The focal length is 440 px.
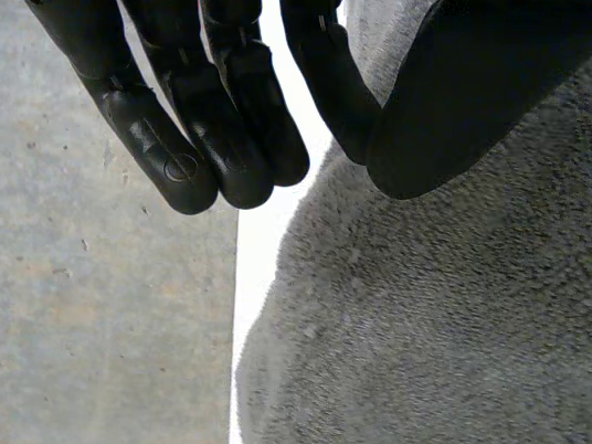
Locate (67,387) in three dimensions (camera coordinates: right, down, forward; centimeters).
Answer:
(-20.0, 14.5, 37.8)

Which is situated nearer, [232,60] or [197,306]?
[232,60]

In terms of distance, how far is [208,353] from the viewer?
43.5cm

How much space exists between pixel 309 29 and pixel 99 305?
0.35m

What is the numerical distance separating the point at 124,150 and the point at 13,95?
0.368 ft

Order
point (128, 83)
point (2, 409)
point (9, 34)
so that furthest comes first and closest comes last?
point (9, 34) → point (2, 409) → point (128, 83)

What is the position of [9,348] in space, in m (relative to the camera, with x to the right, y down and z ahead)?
(-0.244, 0.108, 0.367)

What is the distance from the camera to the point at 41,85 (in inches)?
16.74

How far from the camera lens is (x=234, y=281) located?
46.3 centimetres

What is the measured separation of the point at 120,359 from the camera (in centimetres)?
40.1

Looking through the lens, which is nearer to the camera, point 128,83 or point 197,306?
point 128,83

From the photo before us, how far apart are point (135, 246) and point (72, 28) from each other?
0.34 metres

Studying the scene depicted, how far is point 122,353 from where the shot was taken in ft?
1.32

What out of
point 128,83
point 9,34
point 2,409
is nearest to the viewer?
point 128,83

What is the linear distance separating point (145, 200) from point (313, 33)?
1.114 feet

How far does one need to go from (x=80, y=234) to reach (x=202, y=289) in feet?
0.42

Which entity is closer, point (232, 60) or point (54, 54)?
point (232, 60)

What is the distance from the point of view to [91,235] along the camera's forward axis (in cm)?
41.3

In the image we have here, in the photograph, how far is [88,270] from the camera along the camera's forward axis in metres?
0.41

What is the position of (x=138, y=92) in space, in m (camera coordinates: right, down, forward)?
(-0.046, -0.038, 0.125)

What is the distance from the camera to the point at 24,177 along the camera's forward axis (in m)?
0.40

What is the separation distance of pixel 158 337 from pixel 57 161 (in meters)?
0.20

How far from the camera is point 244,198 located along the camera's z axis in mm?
138
